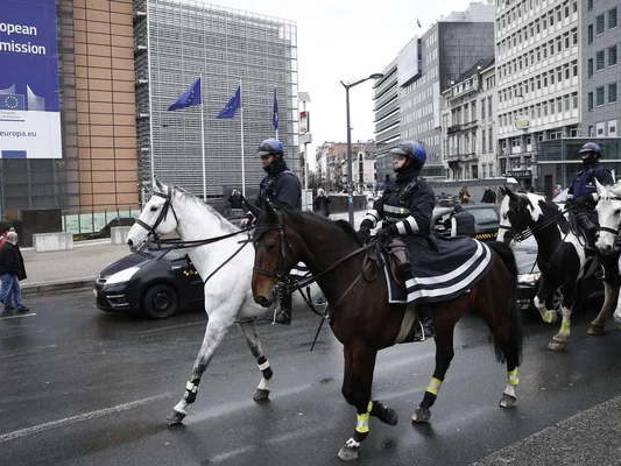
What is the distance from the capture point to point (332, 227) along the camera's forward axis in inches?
196

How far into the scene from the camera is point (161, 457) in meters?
4.97

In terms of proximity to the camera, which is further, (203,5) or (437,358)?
(203,5)

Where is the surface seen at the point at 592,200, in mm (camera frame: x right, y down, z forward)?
(4083, -464, 8636)

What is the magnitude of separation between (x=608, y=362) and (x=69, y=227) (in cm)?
2842

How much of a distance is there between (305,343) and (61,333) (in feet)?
14.7

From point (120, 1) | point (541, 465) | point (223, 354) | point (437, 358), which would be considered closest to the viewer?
point (541, 465)

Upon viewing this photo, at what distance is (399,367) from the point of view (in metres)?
7.50

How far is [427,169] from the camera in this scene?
61394 millimetres

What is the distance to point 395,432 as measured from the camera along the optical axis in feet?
17.6

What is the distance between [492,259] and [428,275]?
3.16ft

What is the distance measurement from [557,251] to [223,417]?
5156mm

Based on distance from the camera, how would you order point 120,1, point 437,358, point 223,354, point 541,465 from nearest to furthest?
point 541,465 < point 437,358 < point 223,354 < point 120,1

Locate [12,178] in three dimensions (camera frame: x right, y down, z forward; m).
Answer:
(-20.00, -3.63, 40.05)

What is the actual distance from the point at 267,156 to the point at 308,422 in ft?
9.32

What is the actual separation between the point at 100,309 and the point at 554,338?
800cm

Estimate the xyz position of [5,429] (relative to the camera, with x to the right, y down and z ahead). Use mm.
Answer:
(-2939, 1890, 5749)

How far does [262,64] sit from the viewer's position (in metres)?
52.5

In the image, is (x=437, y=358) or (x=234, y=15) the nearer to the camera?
(x=437, y=358)

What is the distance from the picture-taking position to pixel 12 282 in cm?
1281

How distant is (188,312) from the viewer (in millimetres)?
11948

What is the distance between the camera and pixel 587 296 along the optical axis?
10.6 m

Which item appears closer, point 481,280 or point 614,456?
point 614,456
